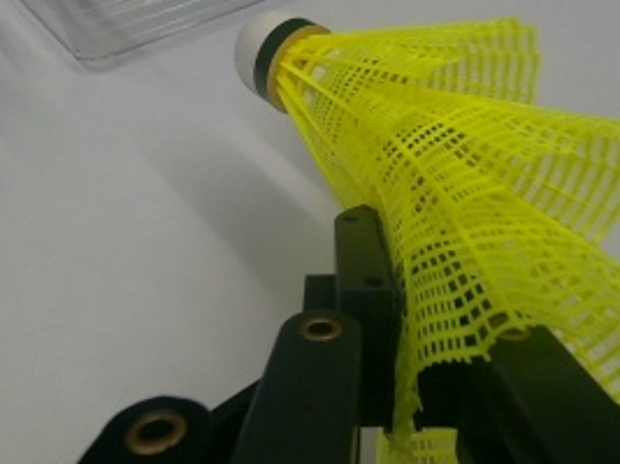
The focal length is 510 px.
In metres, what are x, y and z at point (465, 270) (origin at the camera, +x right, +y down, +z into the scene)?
(0.024, 0.006, 0.076)

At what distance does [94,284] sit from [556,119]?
134mm

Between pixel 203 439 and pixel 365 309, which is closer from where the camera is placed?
pixel 203 439

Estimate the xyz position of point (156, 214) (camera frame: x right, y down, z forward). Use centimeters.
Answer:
(-5.0, -0.6, 17.0)

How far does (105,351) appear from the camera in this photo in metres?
0.141

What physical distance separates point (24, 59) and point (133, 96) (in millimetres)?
55

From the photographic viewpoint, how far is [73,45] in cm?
21.8

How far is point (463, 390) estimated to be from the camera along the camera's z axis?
0.233 ft

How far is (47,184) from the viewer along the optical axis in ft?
0.580

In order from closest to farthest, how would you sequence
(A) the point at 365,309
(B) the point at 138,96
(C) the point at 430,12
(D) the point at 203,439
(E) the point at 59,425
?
(D) the point at 203,439
(A) the point at 365,309
(E) the point at 59,425
(B) the point at 138,96
(C) the point at 430,12

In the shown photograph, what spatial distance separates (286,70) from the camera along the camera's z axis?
13.0 cm

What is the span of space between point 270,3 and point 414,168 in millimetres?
196

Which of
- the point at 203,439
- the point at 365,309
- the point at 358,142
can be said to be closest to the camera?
the point at 203,439

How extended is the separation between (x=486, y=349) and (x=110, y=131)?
0.559 ft

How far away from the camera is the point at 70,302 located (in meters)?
0.150

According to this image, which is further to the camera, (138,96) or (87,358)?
(138,96)

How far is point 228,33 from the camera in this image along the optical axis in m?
0.236

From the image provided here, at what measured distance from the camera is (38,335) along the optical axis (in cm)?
14.4

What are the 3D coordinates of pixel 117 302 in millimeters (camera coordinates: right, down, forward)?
(-56, 20, 150)

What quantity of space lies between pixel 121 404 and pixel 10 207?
0.082 meters

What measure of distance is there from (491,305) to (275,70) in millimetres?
89

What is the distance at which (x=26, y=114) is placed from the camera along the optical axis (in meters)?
0.198

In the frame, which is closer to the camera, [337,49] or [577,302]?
[577,302]
